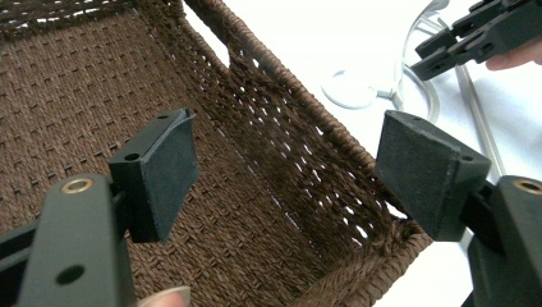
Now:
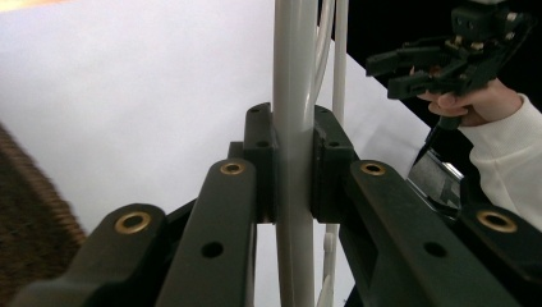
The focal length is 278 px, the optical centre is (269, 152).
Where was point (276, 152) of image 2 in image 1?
moved
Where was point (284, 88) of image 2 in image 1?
moved
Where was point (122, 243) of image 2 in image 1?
on the gripper
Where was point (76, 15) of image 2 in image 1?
out of view
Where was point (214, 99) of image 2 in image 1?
[339, 32]
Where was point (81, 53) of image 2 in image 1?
out of view
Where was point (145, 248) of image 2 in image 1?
on the gripper
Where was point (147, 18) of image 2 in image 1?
out of view
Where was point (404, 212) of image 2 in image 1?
on the gripper
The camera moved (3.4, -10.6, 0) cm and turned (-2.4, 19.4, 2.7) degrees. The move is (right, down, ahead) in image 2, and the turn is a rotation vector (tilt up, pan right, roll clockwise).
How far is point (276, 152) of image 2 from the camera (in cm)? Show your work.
Match in image 1: it moved, so can't triangulate
Depth ≈ 9.3 cm
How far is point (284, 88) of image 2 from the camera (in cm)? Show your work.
Match in image 1: it moved, so can't triangulate
Depth ≈ 9.1 cm
